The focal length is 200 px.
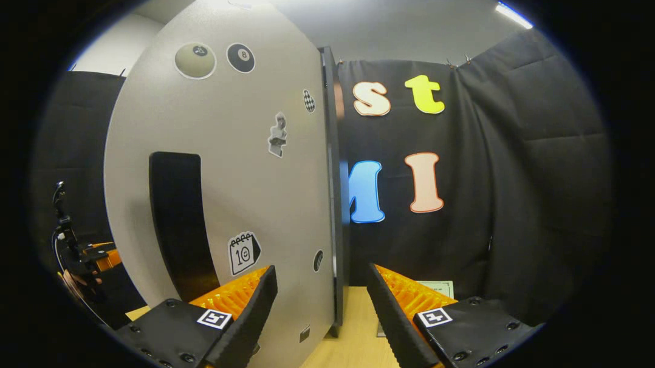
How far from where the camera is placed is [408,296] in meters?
0.089

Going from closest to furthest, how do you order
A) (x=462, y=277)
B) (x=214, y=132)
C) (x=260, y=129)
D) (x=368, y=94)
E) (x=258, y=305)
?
(x=258, y=305)
(x=214, y=132)
(x=260, y=129)
(x=462, y=277)
(x=368, y=94)

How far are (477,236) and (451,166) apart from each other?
0.376 meters

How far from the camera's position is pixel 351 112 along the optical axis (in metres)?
0.872

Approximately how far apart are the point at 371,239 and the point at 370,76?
3.027ft

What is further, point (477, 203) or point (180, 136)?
point (477, 203)

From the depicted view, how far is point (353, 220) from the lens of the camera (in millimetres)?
829

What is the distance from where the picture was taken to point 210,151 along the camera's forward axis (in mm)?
147

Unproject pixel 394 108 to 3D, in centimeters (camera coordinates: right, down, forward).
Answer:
(32.1, -41.1, 82.6)

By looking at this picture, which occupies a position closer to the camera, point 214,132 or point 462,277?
point 214,132

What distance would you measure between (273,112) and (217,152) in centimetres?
11.2

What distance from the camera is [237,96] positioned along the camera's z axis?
172mm

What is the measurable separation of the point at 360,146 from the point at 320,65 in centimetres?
51.4

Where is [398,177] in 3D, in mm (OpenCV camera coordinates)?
(309, -32, 804)

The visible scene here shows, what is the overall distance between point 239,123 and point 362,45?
1.202 m

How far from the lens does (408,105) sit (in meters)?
0.809

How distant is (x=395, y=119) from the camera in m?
0.823

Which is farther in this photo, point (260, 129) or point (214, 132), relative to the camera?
point (260, 129)

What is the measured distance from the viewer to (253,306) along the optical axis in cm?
8.1

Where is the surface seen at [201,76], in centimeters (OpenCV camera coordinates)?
(-11.5, -11.5, 12.4)

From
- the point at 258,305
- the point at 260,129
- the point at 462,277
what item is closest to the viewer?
the point at 258,305

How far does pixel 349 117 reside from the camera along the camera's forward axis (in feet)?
2.862

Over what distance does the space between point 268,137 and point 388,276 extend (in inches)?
8.28
